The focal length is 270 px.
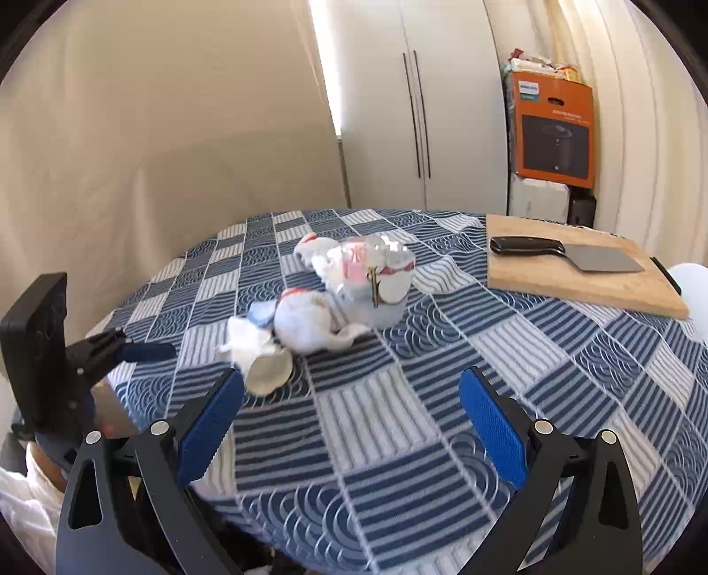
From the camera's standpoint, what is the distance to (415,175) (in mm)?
1464

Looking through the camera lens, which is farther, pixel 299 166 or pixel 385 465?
pixel 299 166

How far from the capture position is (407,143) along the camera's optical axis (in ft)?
4.498

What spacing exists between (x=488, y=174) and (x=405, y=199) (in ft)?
1.749

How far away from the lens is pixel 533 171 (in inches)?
37.97

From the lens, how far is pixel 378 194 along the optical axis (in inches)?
63.89

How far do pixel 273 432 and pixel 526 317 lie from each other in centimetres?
26.5

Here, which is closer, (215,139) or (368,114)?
(215,139)

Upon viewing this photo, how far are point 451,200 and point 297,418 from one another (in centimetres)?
157.1

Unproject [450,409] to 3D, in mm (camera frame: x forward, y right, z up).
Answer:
(181, 78, -85)

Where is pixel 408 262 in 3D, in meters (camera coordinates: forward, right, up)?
(0.235, 0.055, 0.029)

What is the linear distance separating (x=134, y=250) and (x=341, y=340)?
1.752 ft

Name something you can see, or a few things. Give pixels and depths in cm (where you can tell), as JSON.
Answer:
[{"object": "clear plastic tub", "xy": [376, 274]}, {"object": "cleaver", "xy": [575, 257], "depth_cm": 28.0}, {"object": "wooden cutting board", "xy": [575, 283], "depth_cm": 24.8}]

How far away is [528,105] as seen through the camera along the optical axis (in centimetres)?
78.9

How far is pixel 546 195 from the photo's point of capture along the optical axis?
3.173ft

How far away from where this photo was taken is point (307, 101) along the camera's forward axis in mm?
933

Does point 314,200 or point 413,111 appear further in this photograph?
point 413,111

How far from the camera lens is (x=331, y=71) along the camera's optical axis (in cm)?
124.6
